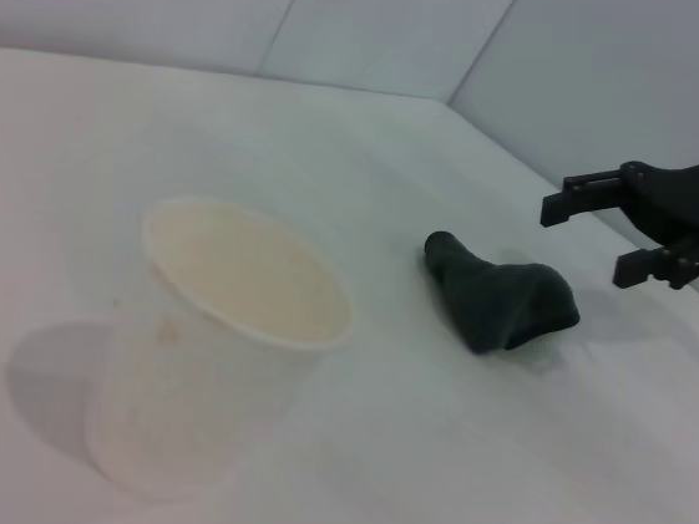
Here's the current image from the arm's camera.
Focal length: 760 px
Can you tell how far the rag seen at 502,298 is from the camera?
0.463m.
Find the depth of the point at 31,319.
0.288m.
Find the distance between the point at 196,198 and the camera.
0.430m.
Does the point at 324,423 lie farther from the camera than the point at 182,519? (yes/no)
Yes.
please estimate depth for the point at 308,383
0.344m.
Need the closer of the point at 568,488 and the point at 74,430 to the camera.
The point at 74,430.
